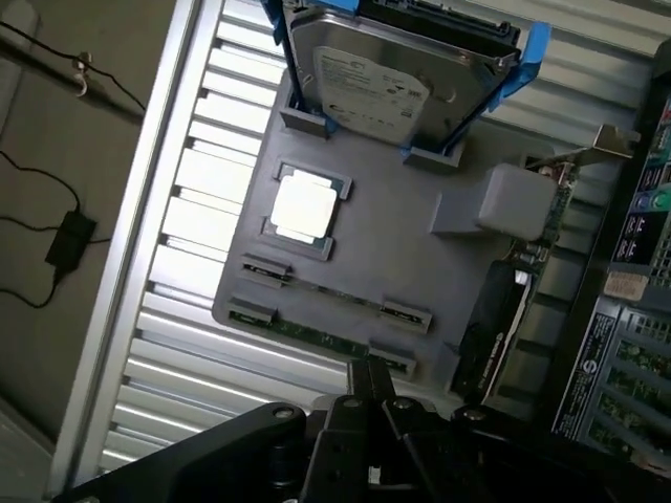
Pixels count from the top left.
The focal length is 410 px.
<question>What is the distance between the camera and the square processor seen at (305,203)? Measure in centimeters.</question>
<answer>Looks like 30 centimeters.</answer>
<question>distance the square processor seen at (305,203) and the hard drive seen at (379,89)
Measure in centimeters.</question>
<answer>11 centimeters or so.</answer>
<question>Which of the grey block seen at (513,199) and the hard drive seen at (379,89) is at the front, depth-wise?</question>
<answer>Looks like the grey block.</answer>
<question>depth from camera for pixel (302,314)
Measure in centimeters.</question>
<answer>32 centimeters.</answer>
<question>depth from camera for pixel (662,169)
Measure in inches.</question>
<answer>About 11 inches.</answer>
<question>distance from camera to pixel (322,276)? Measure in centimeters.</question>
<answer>It's 32 centimeters away.</answer>
